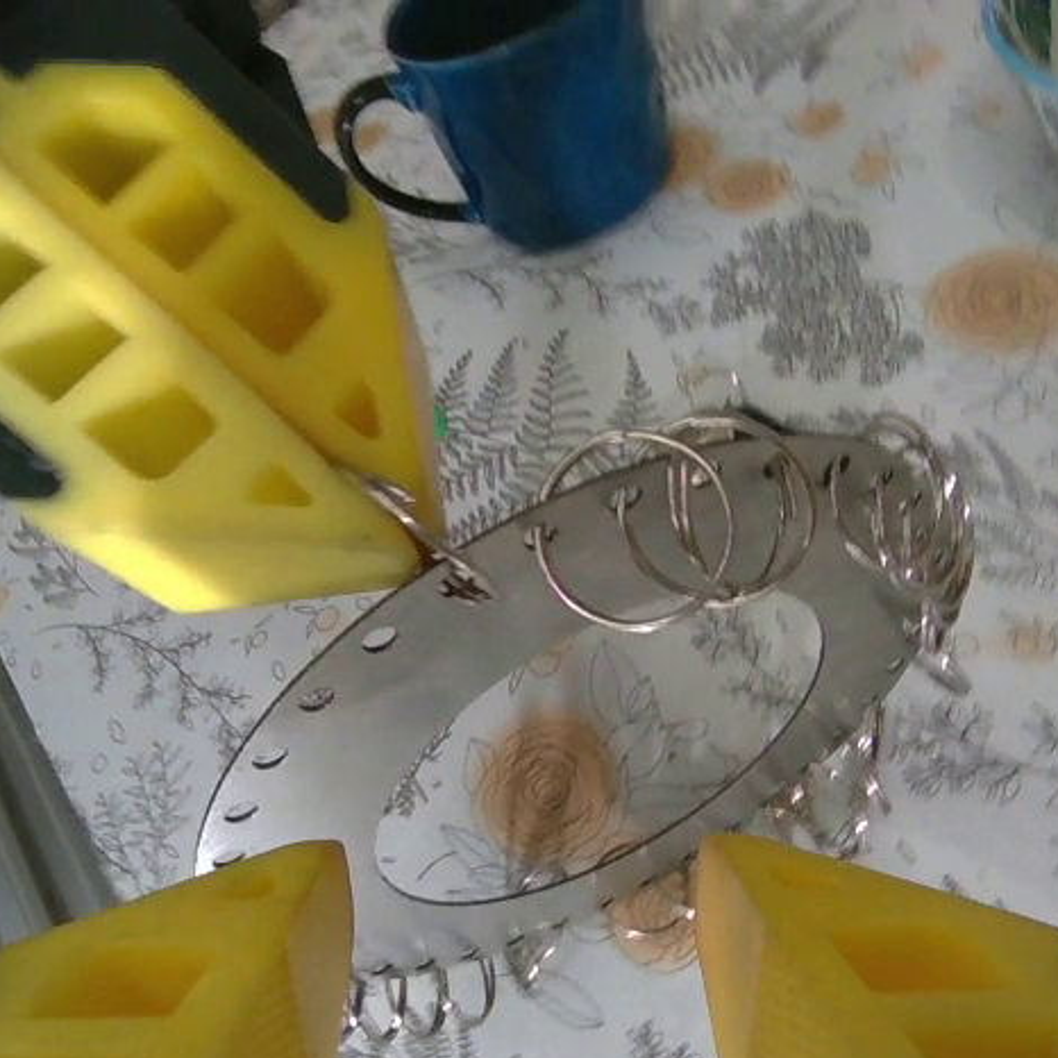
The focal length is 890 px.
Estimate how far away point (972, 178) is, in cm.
28.9
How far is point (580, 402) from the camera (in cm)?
30.0
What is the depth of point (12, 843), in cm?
29.1
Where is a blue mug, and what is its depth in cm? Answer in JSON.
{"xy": [539, 91], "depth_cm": 28.4}
